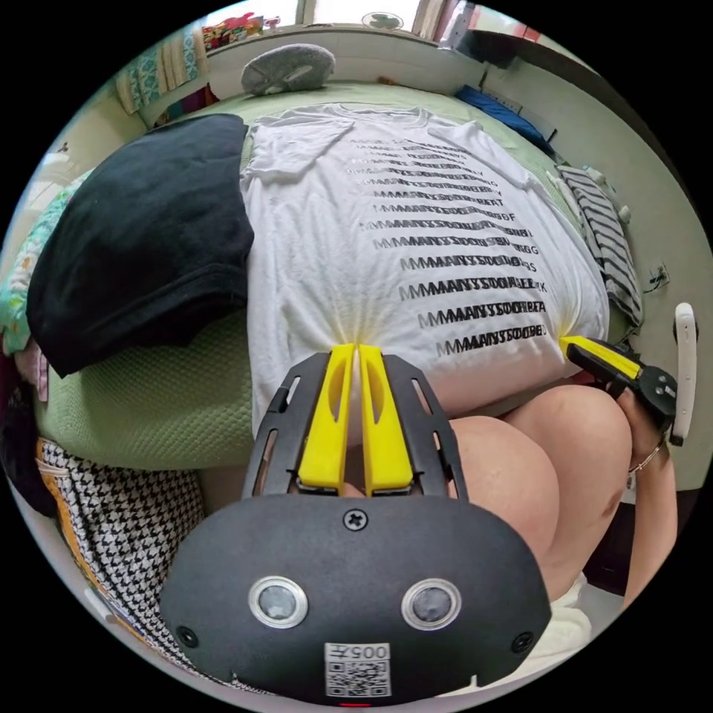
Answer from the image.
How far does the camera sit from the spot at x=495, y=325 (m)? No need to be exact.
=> 0.17 m from the camera.
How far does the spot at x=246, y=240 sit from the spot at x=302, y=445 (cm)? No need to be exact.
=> About 15 cm apart.
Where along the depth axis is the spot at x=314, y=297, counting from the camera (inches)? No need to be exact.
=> Around 6 in.
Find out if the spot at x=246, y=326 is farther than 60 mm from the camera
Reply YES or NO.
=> YES
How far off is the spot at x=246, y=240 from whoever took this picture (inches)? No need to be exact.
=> Maybe 5 in.
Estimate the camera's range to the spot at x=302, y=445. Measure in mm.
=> 71 mm from the camera.
